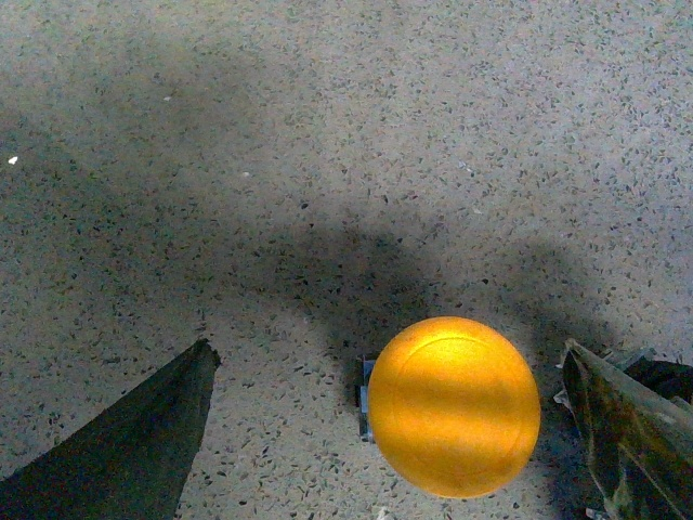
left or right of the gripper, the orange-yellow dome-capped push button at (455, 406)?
right
